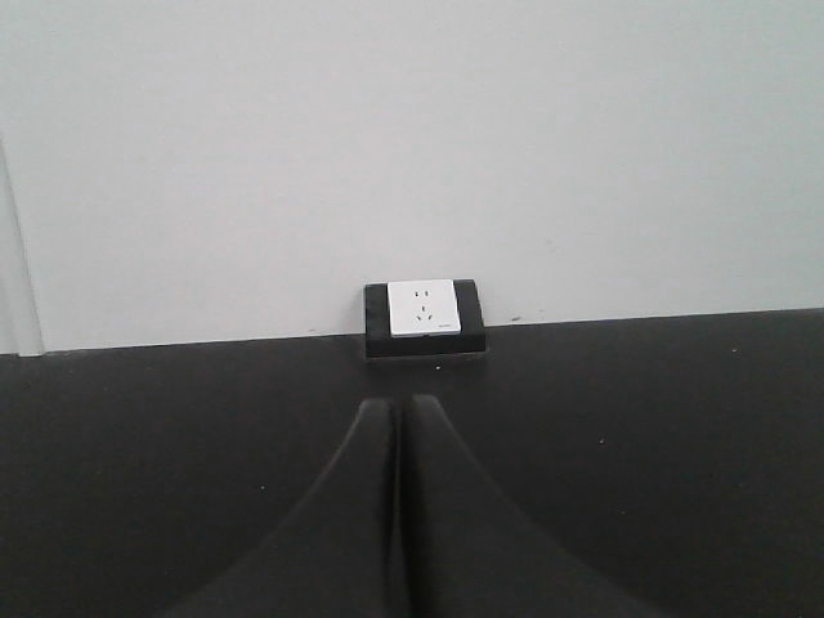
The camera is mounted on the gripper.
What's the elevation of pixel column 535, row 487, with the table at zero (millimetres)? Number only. 0
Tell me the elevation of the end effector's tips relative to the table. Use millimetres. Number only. 229
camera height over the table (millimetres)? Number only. 290
